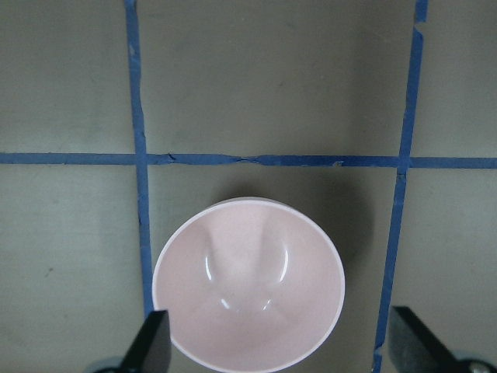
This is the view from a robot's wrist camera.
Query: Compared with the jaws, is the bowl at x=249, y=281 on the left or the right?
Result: left
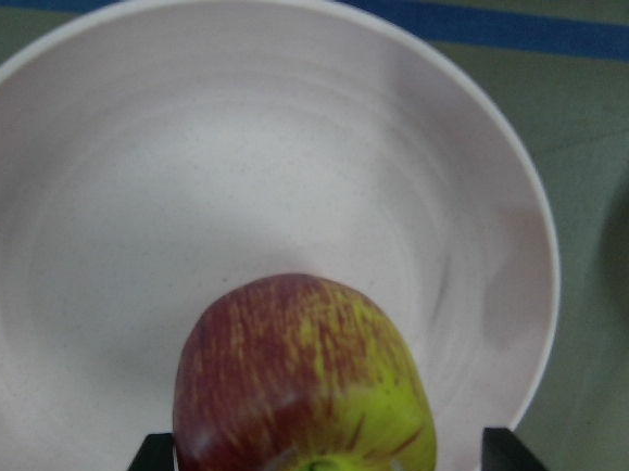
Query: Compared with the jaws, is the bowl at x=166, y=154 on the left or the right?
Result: left
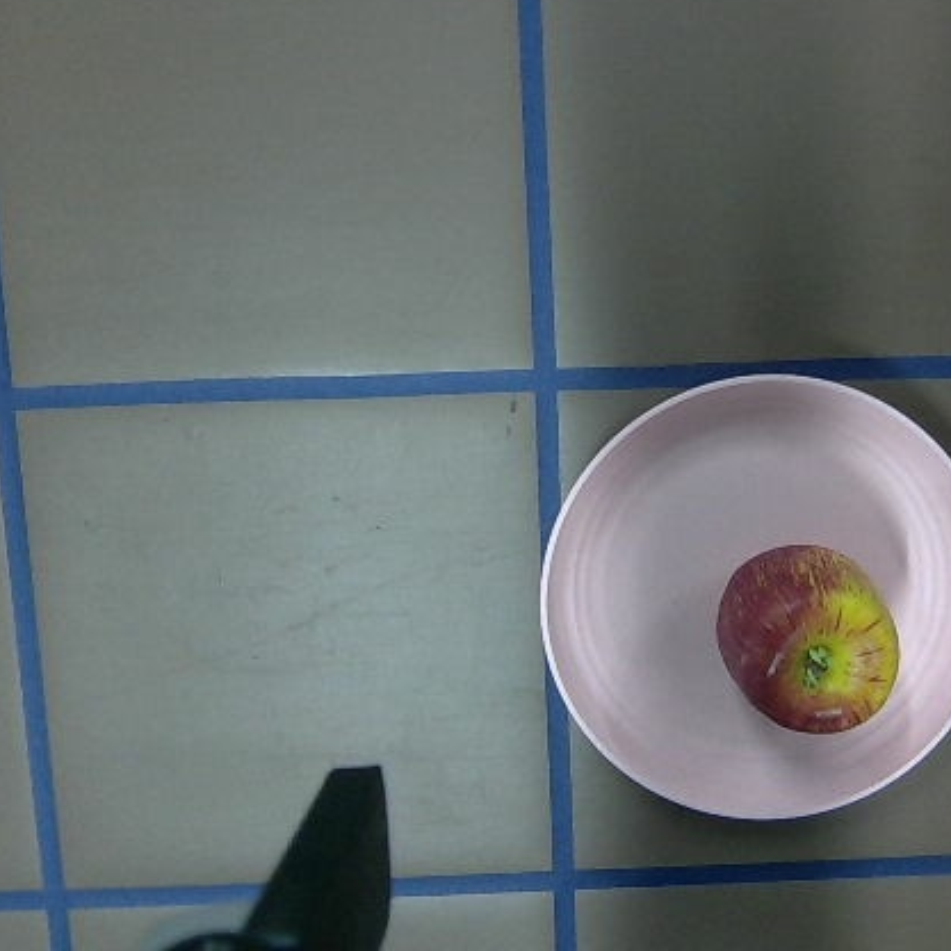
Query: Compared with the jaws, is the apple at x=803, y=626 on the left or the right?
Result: right
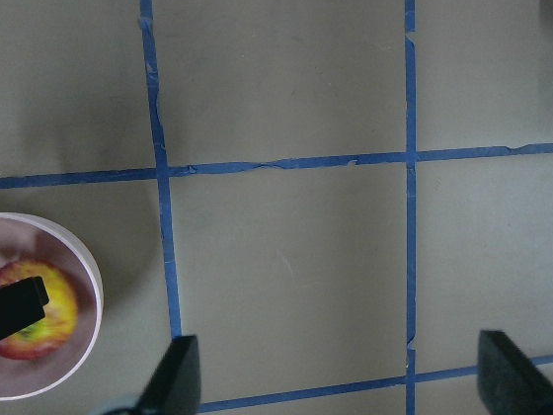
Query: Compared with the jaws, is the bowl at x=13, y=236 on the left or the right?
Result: left
